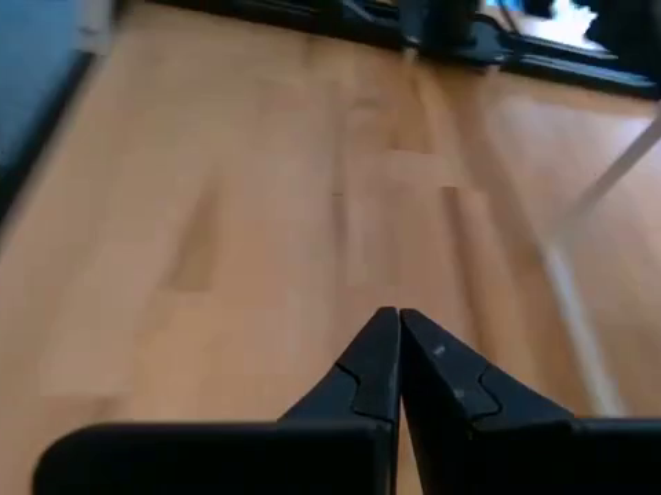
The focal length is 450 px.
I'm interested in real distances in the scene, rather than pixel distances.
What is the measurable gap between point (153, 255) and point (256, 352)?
100 mm

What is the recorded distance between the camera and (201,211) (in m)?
0.34

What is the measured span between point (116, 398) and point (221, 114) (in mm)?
253

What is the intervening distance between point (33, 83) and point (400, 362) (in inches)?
17.36

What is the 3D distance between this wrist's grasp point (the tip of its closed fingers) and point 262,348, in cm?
19.1

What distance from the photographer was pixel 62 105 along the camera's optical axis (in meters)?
0.38

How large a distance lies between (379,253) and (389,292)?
1.35 inches

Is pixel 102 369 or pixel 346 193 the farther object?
pixel 346 193

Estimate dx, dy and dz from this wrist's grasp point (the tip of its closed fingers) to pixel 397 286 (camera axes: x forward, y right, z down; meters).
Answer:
(0.219, 0.031, 0.010)

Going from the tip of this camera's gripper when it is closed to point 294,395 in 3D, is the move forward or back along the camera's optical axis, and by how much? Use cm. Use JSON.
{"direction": "forward", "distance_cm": 16.1}

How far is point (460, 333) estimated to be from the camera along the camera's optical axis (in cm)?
31.2

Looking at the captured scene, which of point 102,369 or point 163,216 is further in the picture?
point 163,216

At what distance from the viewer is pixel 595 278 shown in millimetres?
364

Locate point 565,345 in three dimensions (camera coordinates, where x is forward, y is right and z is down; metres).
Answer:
(0.319, 0.175, 0.073)

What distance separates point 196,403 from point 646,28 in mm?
361

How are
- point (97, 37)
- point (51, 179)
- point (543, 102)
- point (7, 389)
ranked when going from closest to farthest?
point (7, 389) → point (51, 179) → point (97, 37) → point (543, 102)

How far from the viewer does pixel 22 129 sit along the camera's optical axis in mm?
356

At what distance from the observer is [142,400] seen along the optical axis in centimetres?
25.5

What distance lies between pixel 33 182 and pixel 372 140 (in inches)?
10.70

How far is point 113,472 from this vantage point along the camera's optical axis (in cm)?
3.6

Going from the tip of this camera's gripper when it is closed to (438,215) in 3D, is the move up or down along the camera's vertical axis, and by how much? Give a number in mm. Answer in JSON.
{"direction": "up", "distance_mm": 46}

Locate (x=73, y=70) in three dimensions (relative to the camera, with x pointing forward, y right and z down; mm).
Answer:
(404, -224, -155)

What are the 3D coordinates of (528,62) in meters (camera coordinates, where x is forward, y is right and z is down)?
(0.534, 0.245, -0.229)

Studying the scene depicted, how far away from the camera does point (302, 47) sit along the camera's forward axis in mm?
494

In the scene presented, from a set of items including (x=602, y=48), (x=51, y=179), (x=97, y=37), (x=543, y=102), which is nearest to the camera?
(x=602, y=48)

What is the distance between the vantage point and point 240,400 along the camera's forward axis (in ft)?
0.86

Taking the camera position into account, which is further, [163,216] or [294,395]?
[163,216]
